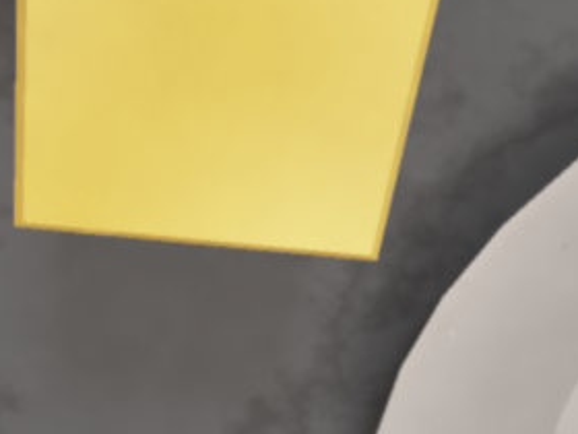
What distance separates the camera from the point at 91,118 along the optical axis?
0.120 metres

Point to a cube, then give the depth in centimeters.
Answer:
(219, 25), 11.7 centimeters

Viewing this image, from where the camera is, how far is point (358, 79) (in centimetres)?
12.2

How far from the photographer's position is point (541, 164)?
7.47 inches

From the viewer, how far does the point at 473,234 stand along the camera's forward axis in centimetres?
19.5

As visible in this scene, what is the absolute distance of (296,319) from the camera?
20.0 cm
